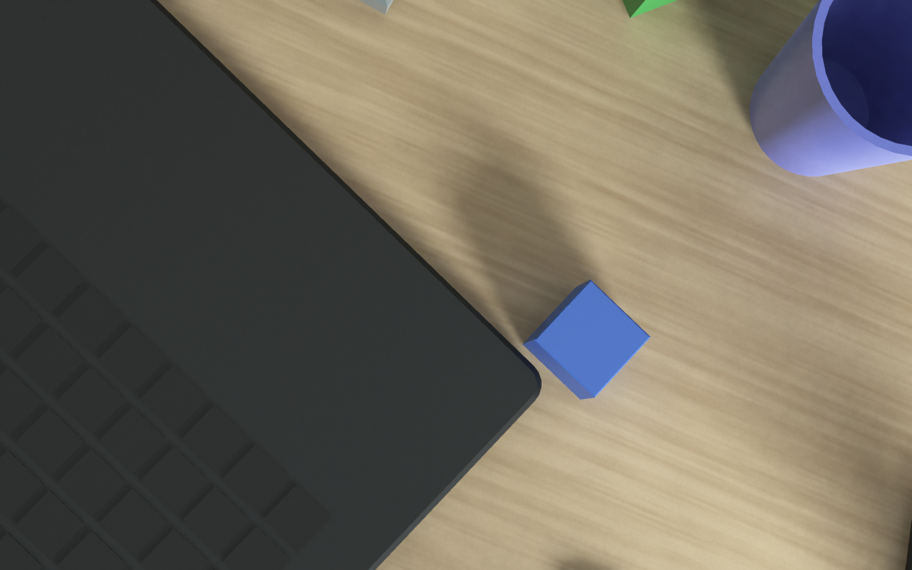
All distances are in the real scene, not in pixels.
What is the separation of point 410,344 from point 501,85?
0.325ft

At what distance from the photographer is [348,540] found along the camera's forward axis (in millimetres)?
581

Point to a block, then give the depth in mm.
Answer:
(586, 340), 581 mm

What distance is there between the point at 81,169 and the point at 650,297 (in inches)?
7.91

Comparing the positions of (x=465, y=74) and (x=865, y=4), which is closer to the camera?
(x=865, y=4)

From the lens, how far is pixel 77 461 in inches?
22.58

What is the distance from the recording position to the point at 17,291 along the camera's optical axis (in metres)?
0.577

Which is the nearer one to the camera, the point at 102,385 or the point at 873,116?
the point at 102,385

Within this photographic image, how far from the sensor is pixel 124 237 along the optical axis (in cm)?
58.2

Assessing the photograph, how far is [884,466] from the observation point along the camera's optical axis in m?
0.617

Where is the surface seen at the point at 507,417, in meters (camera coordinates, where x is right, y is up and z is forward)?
(0.018, -0.045, 0.590)

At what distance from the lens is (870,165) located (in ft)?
1.854

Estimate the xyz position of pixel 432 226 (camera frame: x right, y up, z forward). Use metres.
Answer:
(-0.008, 0.020, 0.608)

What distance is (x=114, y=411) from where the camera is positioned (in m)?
0.575

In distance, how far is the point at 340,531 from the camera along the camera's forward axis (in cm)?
58.1

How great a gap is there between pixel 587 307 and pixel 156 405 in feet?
0.482

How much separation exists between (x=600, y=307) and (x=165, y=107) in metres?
0.161
